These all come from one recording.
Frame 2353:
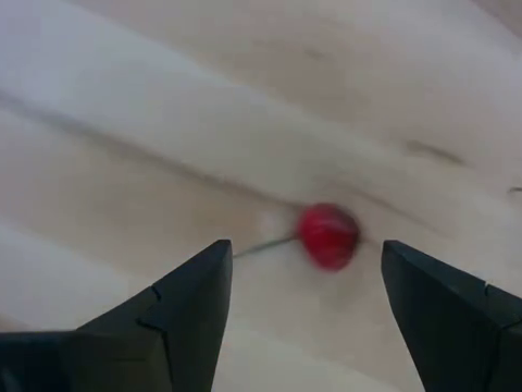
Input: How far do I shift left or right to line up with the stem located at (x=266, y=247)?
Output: 1.7 centimeters to the left
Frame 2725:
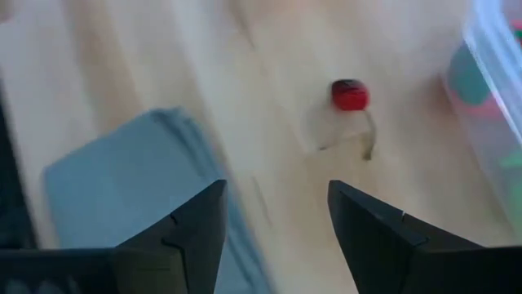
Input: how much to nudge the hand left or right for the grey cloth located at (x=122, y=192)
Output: 9.3 centimeters to the left
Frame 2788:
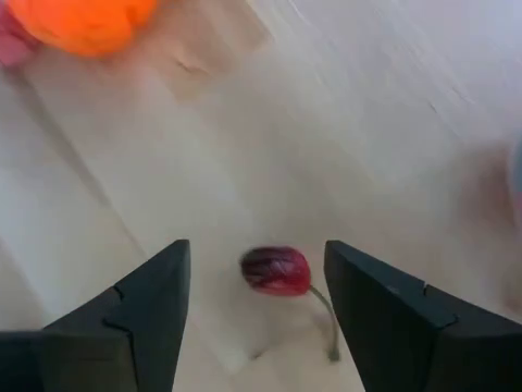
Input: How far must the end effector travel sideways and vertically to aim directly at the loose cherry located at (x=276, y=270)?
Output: 0.3 centimeters to the right, 0.5 centimeters down
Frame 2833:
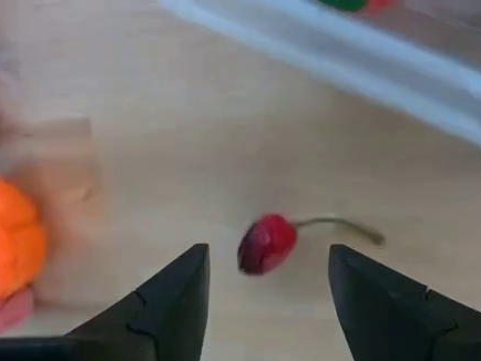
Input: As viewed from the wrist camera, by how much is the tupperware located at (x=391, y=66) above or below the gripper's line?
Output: 5.5 centimeters up
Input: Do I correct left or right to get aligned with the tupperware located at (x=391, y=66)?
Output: right
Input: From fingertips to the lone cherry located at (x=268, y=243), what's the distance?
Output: approximately 1.3 centimeters
